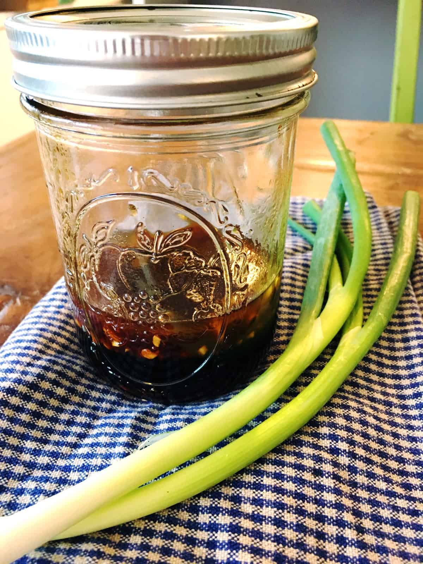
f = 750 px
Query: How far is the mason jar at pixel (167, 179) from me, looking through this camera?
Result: Maybe 20.1 cm.
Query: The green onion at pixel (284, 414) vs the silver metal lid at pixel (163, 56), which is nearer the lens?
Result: The nearer one is the silver metal lid.
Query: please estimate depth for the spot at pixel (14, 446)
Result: It's roughly 19.8 cm from the lens.
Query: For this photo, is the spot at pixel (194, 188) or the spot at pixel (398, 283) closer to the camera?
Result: The spot at pixel (194, 188).
